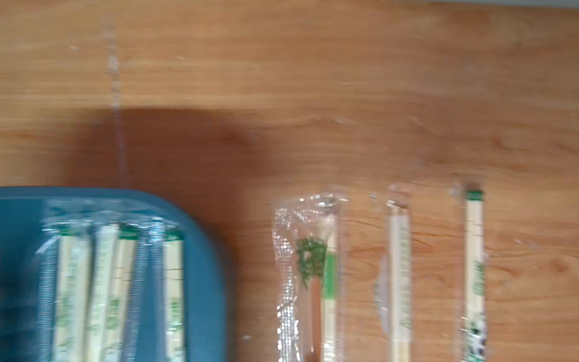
Question: In this photo, does the point at (25, 345) lie less than 5 inches from the point the shot was taken from?
Answer: no

Question: depth from camera for the point at (157, 56)
Report lengths in inches. Digits only.
Answer: 9.2

Question: Tell me the distance between the camera and the point at (93, 261). Report lengths in inches. Digits only.
Answer: 8.5

Question: Find the depth of the point at (525, 41). Report lengths in inches. Digits only.
Answer: 7.9

Question: depth of the point at (234, 91)
Report lengths in inches. Digits only.
Answer: 8.8

Question: The point at (60, 76) is how far from the camera in inches? Digits only.
Answer: 9.5

Question: Find the distance between the point at (525, 41) and the point at (93, 261). Report lengths in inches. Digits only.
Answer: 12.4

Question: Tell me how far into the scene the point at (197, 192) sits, measured from the camera. Report lengths in inches. Digits only.
Answer: 8.6

